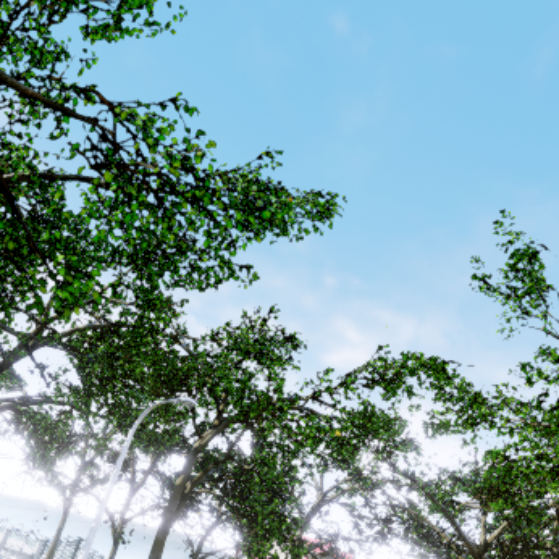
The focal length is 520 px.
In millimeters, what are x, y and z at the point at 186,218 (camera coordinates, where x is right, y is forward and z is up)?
(-1752, 9417, 1046)

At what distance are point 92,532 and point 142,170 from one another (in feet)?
42.3

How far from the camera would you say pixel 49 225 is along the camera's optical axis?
662 cm

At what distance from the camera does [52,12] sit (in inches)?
440

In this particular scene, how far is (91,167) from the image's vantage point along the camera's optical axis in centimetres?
682

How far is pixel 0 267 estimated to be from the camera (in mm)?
12584

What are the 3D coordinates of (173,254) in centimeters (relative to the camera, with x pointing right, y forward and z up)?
(-375, 1765, 78)

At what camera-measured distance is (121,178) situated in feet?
23.5

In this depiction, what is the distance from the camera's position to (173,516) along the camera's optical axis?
18780 millimetres

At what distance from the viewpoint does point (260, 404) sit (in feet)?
48.8

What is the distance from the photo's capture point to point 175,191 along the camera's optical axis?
8077 mm

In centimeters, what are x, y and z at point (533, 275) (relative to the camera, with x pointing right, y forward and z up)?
(1666, 3719, -6)

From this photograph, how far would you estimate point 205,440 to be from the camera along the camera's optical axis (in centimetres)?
2054

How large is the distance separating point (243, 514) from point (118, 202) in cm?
1485
